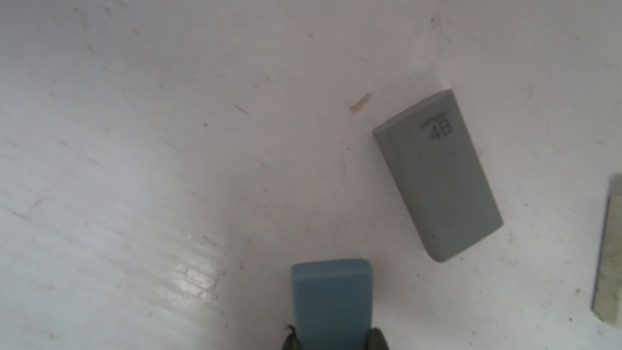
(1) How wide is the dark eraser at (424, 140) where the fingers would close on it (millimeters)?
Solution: 25 mm
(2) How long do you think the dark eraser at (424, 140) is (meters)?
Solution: 0.044 m
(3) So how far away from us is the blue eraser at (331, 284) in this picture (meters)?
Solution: 0.088 m
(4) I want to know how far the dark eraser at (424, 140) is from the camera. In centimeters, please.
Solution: 8.4 cm
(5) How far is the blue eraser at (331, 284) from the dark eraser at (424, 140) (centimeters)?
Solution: 4.8 cm
